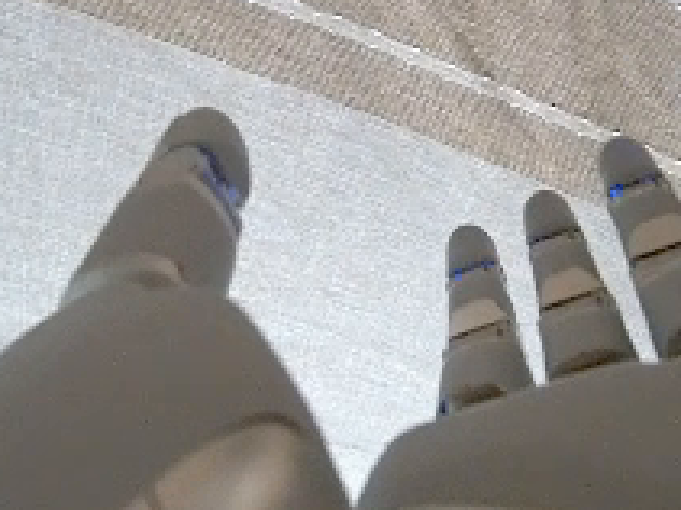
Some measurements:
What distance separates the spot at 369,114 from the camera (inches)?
20.5 inches
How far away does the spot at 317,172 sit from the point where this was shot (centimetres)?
54.5 centimetres
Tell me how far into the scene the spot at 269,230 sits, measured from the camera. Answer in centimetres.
57.3 centimetres
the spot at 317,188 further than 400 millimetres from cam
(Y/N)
Y
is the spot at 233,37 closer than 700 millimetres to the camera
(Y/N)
Y
